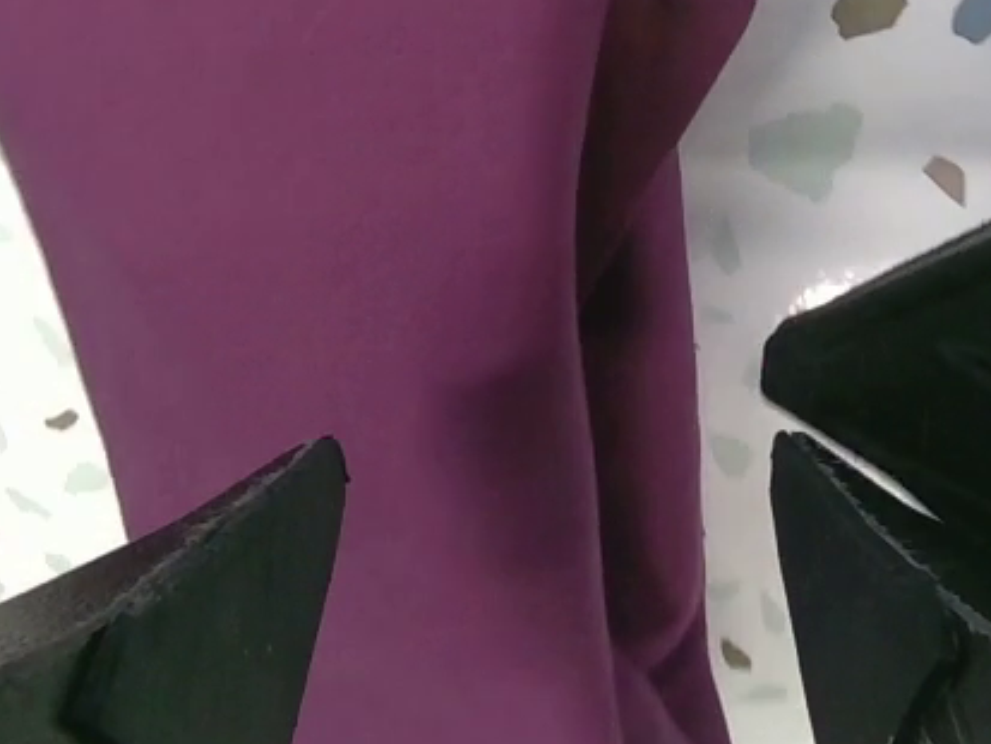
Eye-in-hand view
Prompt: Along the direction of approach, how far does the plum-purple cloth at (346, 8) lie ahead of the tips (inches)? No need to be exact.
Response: 3

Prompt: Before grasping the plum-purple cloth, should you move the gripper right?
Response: No.

